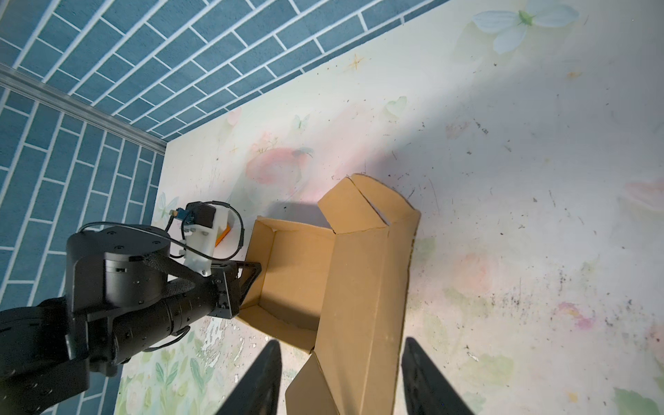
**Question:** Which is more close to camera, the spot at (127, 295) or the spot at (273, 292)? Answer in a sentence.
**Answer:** The spot at (127, 295) and the spot at (273, 292) differ in depth, and the closer of them is the spot at (127, 295).

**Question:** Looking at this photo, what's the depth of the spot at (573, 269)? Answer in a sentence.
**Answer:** The spot at (573, 269) appears at a camera distance of 0.239 m.

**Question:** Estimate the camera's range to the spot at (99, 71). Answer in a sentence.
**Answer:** The spot at (99, 71) sits 0.517 m from the camera.

